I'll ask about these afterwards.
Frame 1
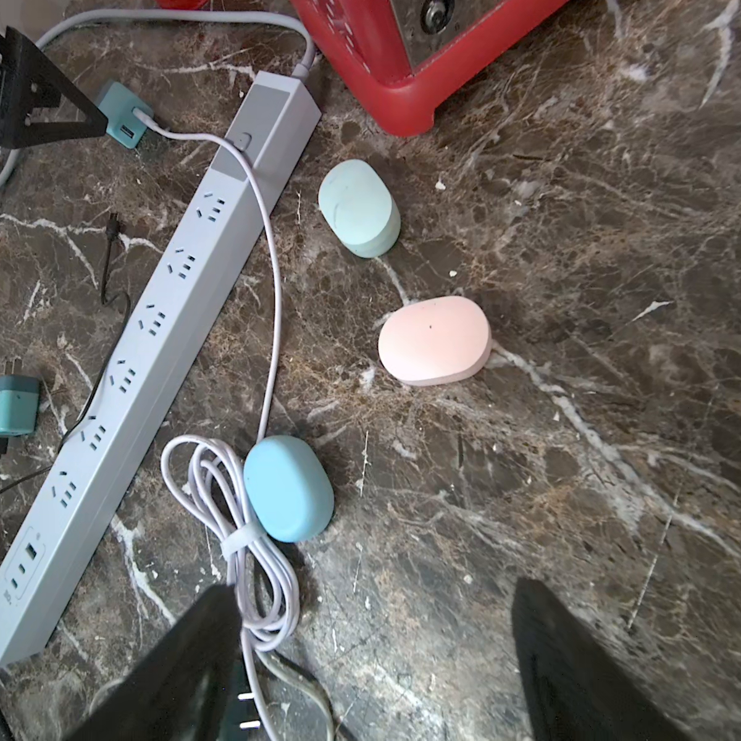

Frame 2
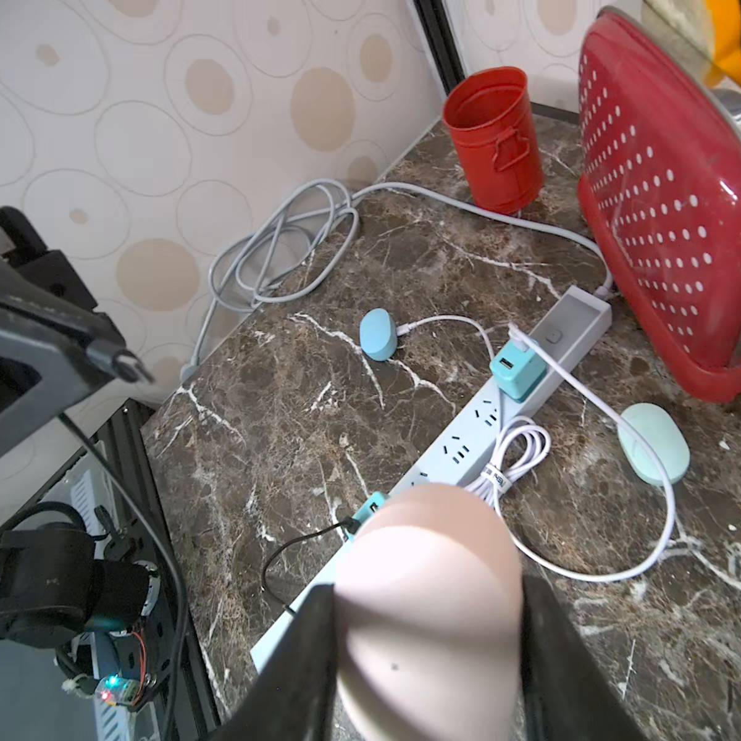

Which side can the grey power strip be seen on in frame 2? Right
